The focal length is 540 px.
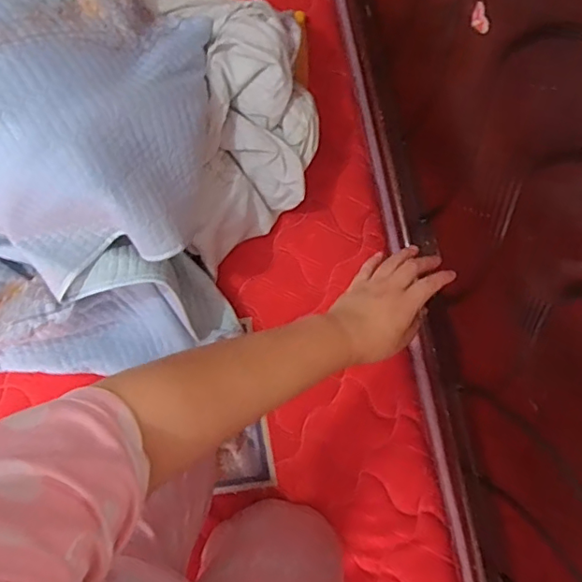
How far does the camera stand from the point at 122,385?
1.281 ft

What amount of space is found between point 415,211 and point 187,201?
0.348 meters

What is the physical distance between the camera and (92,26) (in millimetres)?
684

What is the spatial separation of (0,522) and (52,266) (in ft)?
1.710

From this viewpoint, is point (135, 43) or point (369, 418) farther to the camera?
point (369, 418)

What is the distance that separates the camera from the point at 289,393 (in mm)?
475

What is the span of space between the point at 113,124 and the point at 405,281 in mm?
387

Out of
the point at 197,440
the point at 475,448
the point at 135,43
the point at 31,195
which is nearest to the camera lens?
the point at 197,440

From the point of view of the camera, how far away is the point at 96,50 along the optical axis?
2.179 ft

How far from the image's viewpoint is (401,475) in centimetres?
90.6

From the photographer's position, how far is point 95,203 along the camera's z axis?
0.639m

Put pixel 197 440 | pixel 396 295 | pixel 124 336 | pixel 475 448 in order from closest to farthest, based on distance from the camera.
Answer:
pixel 197 440 < pixel 396 295 < pixel 475 448 < pixel 124 336

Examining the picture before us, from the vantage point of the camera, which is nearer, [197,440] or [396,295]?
[197,440]

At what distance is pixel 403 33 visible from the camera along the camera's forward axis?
76.4 cm

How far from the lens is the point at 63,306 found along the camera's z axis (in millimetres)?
773

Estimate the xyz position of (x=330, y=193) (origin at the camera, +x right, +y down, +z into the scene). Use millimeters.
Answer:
(67, -170, 932)

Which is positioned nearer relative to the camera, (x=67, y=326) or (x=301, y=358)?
(x=301, y=358)

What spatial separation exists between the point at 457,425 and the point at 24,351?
0.667m

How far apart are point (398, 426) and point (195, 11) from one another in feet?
2.395

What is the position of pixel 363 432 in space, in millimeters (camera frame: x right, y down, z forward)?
(114, 225, 911)

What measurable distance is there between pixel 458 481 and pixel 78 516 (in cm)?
66.6

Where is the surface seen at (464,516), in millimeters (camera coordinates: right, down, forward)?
(245, 319, 834)

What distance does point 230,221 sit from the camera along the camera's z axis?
0.831 meters
